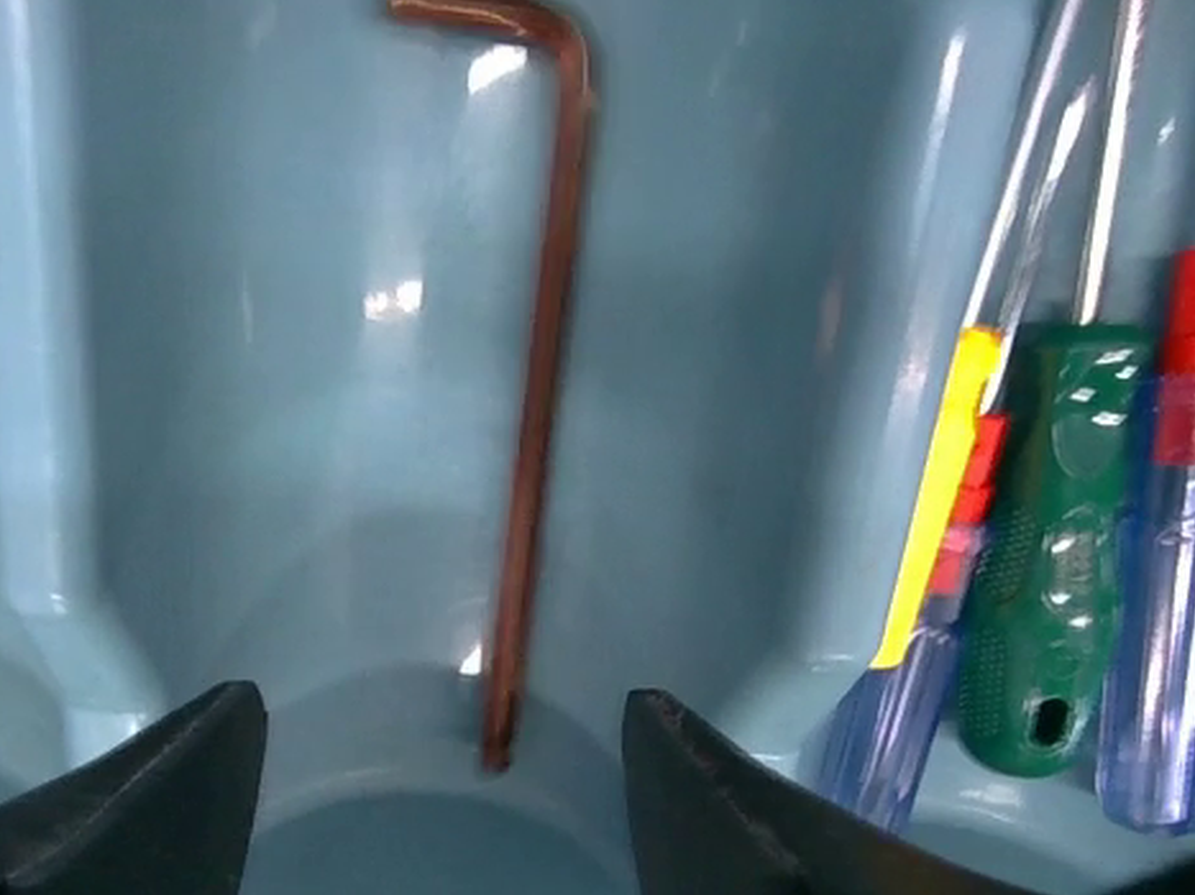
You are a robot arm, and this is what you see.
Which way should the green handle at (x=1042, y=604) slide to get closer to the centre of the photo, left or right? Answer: Left
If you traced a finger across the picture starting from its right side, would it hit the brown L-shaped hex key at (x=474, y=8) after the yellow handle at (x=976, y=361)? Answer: Yes
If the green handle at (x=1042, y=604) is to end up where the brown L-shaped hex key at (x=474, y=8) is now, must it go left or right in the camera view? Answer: Left
